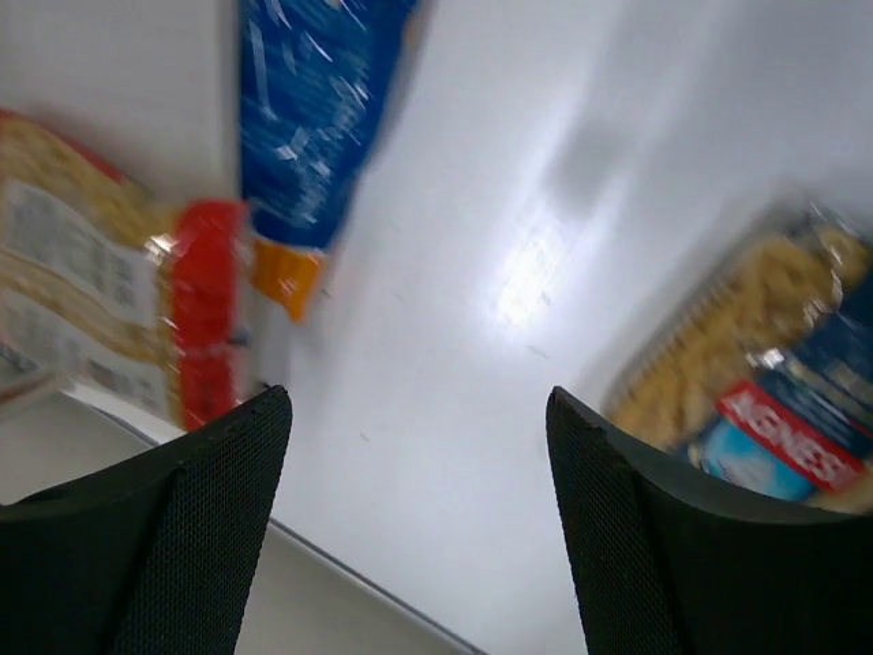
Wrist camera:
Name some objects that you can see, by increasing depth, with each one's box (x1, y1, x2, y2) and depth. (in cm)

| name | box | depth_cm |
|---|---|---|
| clear pasta bag | [604, 203, 873, 450] | 24.7 |
| blue snack bag | [681, 273, 873, 510] | 25.0 |
| blue snack bag | [240, 0, 416, 321] | 30.2 |
| clear pasta bag | [0, 109, 244, 430] | 31.0 |

